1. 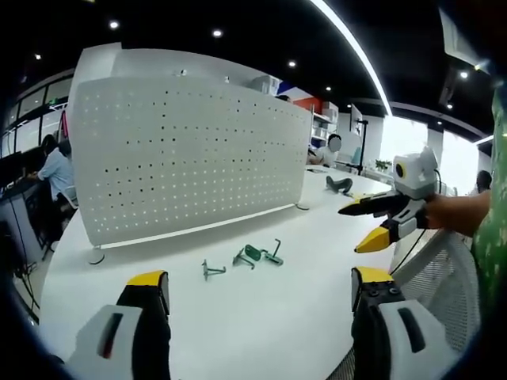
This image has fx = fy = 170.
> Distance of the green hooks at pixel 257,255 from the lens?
Estimated at 32.8 centimeters.
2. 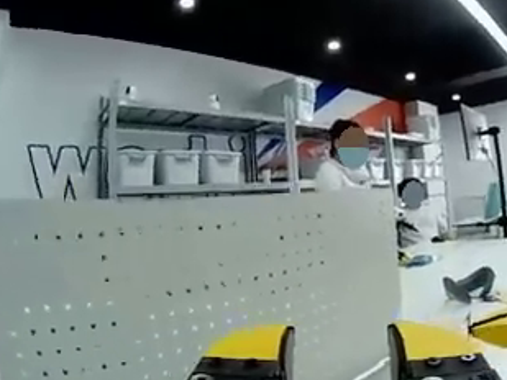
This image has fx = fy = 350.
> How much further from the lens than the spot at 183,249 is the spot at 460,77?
406.4 centimeters.
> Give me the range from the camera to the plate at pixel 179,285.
Looks like 41.4 centimeters.
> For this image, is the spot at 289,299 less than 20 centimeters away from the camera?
No.
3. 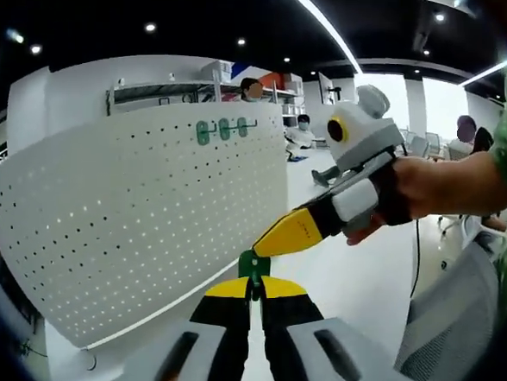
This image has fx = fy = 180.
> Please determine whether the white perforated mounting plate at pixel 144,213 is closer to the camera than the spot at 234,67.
Yes.
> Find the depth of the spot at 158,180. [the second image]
241.4 centimeters, roughly.
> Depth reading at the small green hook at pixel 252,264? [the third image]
The small green hook at pixel 252,264 sits about 12.5 centimeters away.
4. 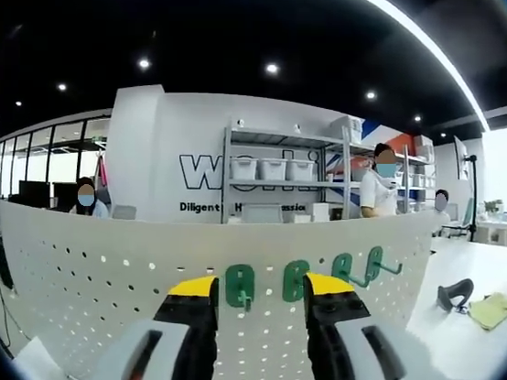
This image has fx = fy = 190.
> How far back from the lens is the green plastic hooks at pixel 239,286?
It's about 15.3 centimeters away.
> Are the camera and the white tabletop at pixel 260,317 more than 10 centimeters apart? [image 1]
Yes.
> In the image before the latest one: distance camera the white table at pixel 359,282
The white table at pixel 359,282 sits about 30.6 centimeters away.
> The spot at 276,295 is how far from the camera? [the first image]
24.5 centimeters from the camera.
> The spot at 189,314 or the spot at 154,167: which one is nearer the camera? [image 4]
The spot at 189,314 is closest.
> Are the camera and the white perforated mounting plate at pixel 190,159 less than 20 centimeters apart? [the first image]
No.
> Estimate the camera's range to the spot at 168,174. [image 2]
Maybe 234.3 centimeters.
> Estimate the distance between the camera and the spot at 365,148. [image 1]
Looks like 453.6 centimeters.
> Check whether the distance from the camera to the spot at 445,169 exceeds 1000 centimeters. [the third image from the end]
No.
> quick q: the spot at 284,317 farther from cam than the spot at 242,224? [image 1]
No.
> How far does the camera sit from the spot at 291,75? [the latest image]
It's 246.5 centimeters away.
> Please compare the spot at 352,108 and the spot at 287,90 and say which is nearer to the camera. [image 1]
The spot at 352,108 is closer to the camera.
